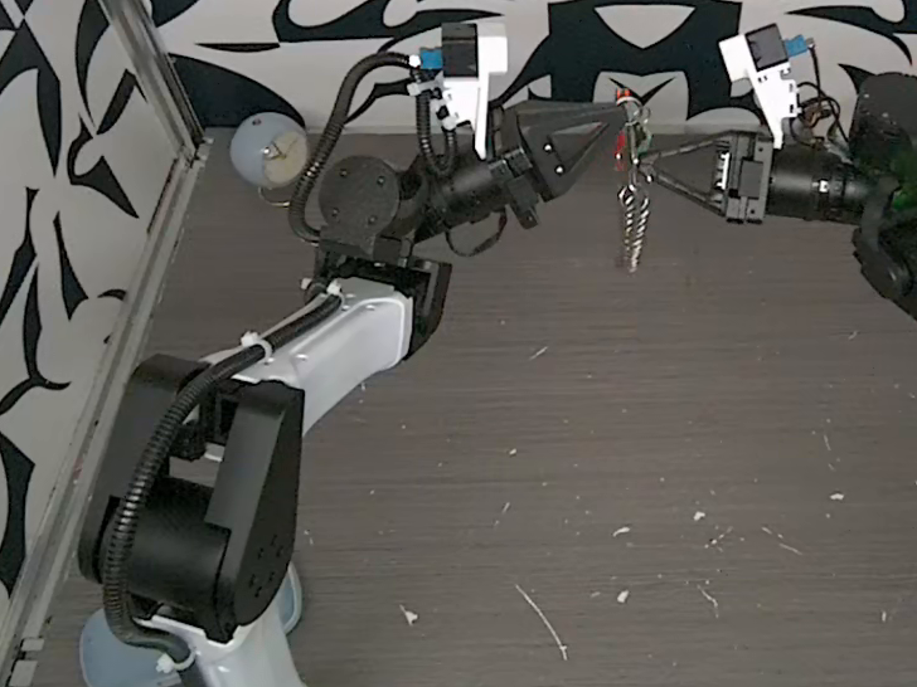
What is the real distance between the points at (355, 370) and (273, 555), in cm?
14.0
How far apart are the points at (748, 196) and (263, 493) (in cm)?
38.2
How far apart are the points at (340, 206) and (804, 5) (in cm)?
71.0
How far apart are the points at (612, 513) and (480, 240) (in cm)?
31.8
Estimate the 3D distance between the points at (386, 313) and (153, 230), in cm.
69.4
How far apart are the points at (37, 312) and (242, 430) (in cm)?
61.4
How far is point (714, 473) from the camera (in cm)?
94.5
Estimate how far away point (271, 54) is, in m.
1.186
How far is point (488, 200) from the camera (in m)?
0.715
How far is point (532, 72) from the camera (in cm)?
122.4
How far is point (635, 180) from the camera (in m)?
0.716
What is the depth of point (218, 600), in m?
0.483
